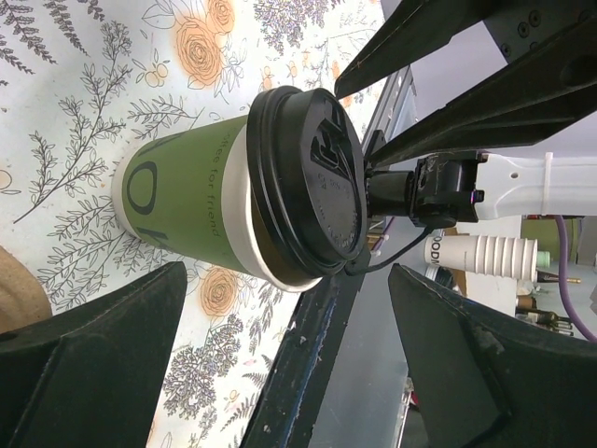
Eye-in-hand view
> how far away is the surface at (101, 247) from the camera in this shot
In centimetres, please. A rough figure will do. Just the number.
20
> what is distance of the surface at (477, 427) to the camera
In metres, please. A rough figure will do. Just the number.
0.08
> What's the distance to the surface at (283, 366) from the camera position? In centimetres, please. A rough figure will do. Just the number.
36
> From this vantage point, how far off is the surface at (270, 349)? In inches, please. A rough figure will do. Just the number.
13
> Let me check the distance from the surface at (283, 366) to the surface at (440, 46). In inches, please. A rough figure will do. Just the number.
12
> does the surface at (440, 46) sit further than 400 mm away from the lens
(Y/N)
N
